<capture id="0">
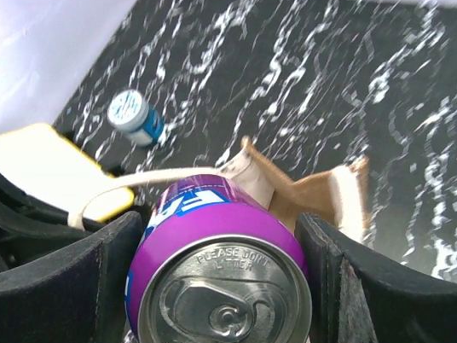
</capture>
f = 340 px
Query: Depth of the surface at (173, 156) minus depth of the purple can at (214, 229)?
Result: 0.451 meters
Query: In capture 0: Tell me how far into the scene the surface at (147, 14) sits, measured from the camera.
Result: 0.736 meters
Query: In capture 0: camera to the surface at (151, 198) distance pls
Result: 0.531 meters
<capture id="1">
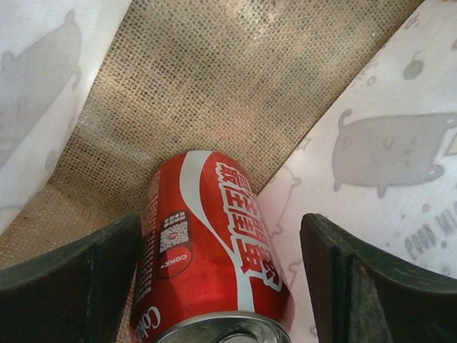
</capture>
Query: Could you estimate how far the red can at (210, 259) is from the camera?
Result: 0.115 meters
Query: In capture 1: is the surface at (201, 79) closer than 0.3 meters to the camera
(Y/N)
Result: Y
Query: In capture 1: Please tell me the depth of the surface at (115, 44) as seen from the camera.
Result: 0.167 meters
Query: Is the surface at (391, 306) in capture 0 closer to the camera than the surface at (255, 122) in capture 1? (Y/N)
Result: Y
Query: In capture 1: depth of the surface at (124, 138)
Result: 0.192 meters
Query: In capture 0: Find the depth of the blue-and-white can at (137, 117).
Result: 0.524 meters
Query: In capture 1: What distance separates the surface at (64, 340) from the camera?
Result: 0.080 meters
